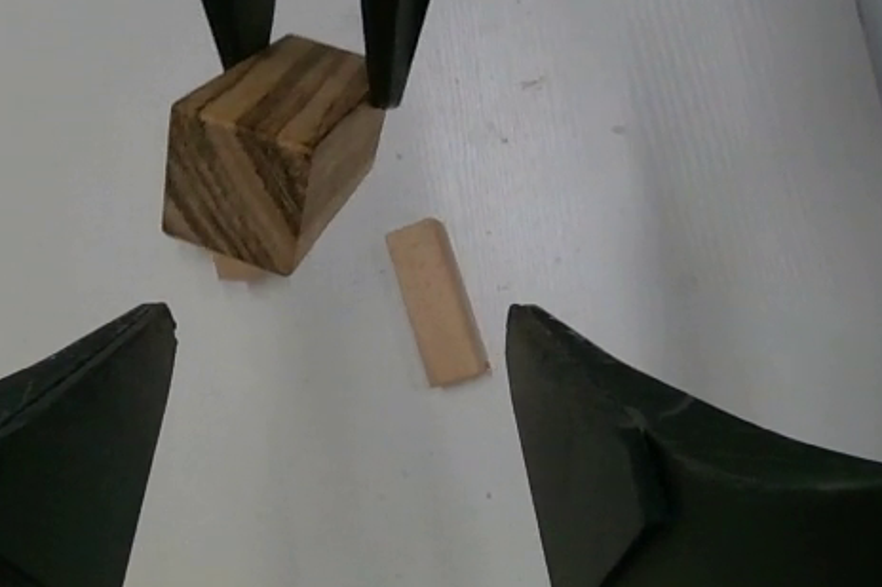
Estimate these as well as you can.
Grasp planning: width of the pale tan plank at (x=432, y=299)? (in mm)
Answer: ~34 millimeters
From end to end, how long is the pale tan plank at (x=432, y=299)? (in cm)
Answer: ~9.1 centimeters
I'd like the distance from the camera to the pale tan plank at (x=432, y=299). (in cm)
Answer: ~41.6 centimeters
